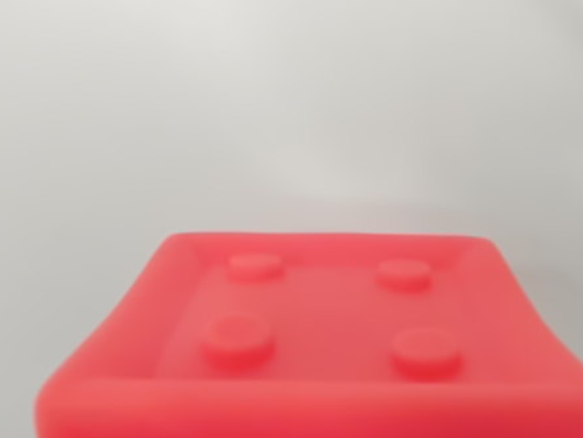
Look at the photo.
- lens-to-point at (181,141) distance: 0.144 metres.
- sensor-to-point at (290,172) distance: 0.144 metres.
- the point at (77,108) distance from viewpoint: 0.144 metres.
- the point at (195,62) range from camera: 0.140 metres.
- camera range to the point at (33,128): 0.145 metres.
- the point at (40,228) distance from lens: 0.151 metres.
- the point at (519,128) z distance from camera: 0.139 metres.
